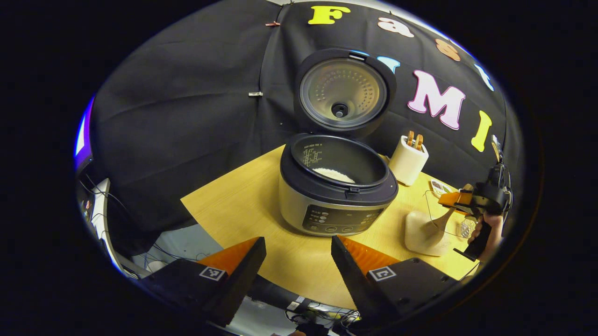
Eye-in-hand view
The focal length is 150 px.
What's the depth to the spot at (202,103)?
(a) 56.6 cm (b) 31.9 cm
(a)
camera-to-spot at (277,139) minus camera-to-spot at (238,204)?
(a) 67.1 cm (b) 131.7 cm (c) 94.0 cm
(a)
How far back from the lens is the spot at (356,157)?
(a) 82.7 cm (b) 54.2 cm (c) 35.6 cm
(c)
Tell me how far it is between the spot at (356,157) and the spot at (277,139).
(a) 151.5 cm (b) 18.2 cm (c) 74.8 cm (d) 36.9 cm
(c)
